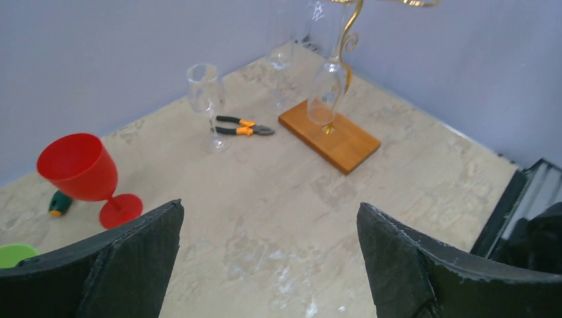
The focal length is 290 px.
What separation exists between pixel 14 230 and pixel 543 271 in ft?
2.789

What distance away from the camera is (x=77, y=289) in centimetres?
7.1

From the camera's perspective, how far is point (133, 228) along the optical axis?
0.102 metres

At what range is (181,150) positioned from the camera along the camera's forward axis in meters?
0.617

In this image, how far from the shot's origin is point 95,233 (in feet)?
1.605

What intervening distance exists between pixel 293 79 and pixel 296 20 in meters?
0.227

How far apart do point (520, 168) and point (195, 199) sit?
75.1 cm

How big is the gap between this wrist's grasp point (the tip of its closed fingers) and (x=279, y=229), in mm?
378

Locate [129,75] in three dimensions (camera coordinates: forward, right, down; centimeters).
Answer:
(60.4, -33.4, -18.3)

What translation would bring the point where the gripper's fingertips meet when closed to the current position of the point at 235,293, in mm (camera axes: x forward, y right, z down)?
(295, -70, 182)

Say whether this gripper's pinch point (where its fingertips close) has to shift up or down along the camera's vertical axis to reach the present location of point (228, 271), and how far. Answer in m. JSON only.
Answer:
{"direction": "down", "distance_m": 0.155}

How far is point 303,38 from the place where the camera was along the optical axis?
95.5 cm

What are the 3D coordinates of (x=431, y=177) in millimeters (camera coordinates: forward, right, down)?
(607, 312, 34)

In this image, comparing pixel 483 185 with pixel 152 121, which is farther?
pixel 152 121

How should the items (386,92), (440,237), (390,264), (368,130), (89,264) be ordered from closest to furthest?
(89,264) → (390,264) → (440,237) → (368,130) → (386,92)

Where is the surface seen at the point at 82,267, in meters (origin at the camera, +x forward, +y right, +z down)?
(0.072, -0.052, 0.027)

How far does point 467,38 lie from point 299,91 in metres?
0.399

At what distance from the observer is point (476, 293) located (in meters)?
0.058

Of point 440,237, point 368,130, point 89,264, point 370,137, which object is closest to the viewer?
point 89,264

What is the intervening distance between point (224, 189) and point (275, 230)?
0.131m

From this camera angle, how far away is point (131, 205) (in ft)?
1.721

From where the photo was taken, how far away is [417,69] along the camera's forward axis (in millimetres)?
746

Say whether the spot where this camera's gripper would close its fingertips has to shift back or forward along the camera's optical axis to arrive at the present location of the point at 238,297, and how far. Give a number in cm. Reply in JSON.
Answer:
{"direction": "forward", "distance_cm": 29.1}

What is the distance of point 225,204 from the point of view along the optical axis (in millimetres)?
540

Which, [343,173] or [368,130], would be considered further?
[368,130]

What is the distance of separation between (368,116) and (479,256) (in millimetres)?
379

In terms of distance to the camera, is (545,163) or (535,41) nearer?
(535,41)
